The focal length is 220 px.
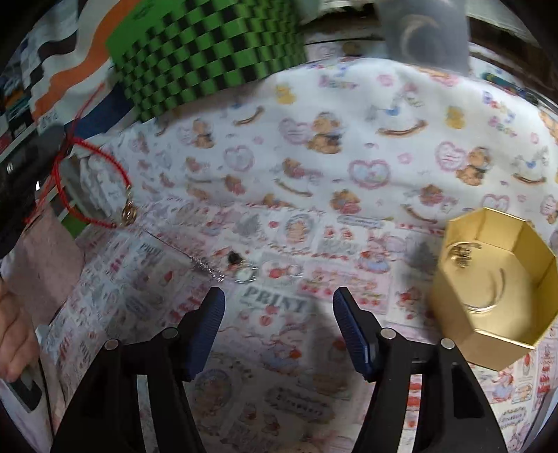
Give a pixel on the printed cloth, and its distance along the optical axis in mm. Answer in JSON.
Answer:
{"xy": [349, 122], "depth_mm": 145}

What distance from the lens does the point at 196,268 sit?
7.85 inches

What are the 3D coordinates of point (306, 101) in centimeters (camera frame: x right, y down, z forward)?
(2.1, -9.7, 14.6)

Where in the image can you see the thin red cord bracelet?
(94, 181)

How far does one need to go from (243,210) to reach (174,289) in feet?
0.390

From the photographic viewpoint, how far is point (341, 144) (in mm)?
162

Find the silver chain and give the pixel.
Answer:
[204,266]

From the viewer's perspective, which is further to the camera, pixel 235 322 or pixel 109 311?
pixel 109 311

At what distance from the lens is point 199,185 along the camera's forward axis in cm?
27.5

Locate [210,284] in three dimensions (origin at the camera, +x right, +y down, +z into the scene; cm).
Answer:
(-6.2, 5.2, 18.3)

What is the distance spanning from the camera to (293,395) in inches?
4.05

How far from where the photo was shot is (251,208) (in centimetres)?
24.9

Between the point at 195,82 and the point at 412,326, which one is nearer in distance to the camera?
the point at 412,326

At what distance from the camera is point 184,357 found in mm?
62

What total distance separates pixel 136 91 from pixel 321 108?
0.197 metres

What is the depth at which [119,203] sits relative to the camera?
1.434ft

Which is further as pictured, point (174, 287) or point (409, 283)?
point (174, 287)

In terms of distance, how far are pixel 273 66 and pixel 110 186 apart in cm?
49.5

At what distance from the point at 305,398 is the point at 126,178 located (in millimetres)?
441

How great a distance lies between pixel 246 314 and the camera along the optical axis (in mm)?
155
